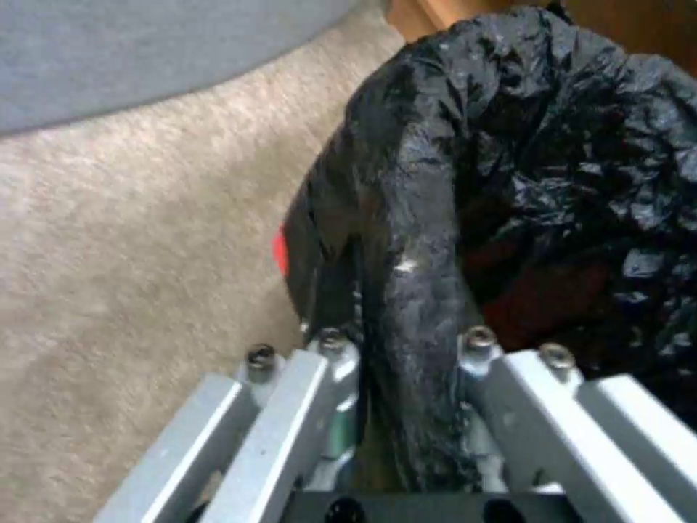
Prompt: what depth is the crinkled black bag at <552, 144> at
Response: Around 18.2 centimeters.

Prompt: At what distance from the camera does the surface at <684, 163> appear?
Response: Around 17.0 centimeters.

Prompt: How much distance separates the camera from the surface at <202, 352>?
Response: Around 29.6 centimeters.

Prompt: Is the surface at <87, 349> at a shallower depth than the surface at <218, 294>?
Response: Yes.

